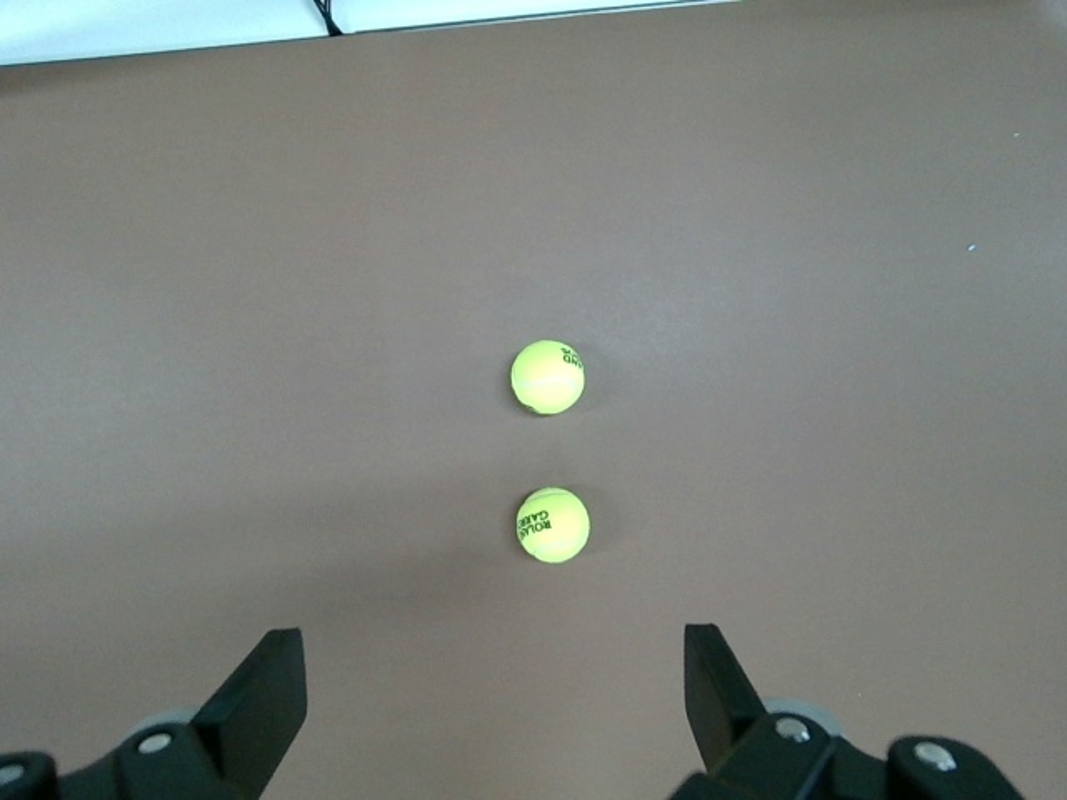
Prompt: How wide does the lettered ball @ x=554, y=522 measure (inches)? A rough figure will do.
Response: 3 inches

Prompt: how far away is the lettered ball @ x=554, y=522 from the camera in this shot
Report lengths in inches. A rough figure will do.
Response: 23 inches

